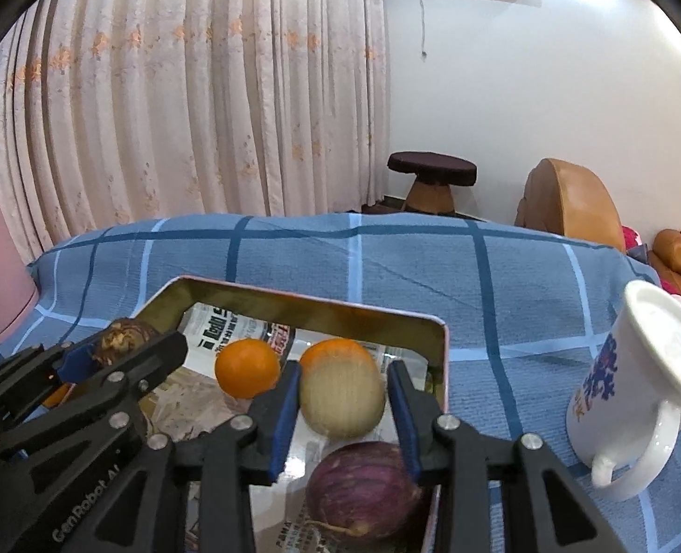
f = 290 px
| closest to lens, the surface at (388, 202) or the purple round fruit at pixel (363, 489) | the purple round fruit at pixel (363, 489) |
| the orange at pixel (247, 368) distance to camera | 5.9 inches |
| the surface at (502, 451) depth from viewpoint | 2.4 inches |
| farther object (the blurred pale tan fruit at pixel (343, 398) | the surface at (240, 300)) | the surface at (240, 300) |
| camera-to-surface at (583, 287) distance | 7.5 inches |
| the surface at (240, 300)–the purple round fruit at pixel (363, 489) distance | 6.0 inches |
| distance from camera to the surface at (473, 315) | 7.8 inches |
